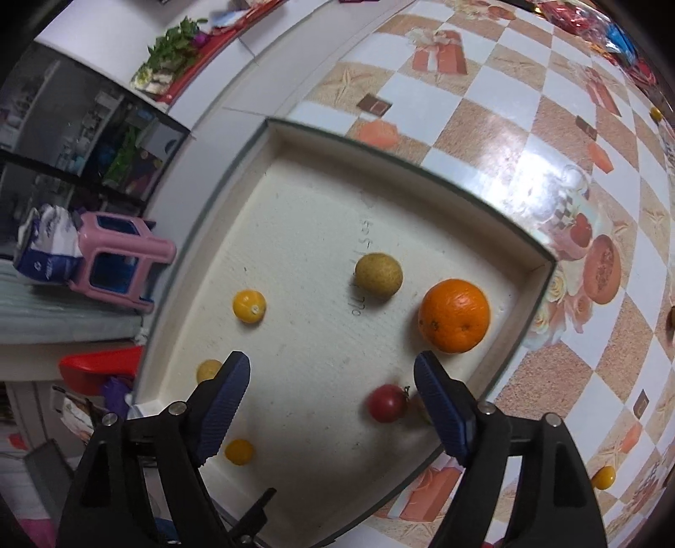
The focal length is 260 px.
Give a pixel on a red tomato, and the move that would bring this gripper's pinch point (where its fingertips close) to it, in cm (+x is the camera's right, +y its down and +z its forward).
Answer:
[386,402], offset (3.0, 2.7, 0.3)

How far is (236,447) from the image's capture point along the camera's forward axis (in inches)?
6.45

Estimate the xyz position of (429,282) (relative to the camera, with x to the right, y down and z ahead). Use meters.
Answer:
(0.058, -0.003, 0.147)

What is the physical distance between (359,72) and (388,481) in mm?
329

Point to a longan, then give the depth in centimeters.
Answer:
(378, 276), 13.4 centimeters

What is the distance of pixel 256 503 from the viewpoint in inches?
5.15

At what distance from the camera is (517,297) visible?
0.130 meters

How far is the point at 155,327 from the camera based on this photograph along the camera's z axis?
17.8 centimetres

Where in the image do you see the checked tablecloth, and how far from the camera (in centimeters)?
(527, 126), 13.2 centimeters

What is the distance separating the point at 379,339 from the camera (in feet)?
0.504

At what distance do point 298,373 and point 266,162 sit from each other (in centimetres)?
16.1

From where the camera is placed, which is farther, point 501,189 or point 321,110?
point 321,110

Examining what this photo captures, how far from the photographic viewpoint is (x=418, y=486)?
0.137 m

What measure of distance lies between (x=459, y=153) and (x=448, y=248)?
0.248 ft

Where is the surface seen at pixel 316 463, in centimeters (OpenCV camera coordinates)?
(-1.1, 12.7, 15.8)

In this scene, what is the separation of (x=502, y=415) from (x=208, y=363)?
182 mm

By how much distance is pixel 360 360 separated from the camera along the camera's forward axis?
15.6cm

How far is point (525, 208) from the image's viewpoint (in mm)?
134

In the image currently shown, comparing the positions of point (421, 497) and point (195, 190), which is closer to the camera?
point (421, 497)

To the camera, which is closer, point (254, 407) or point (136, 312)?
point (254, 407)
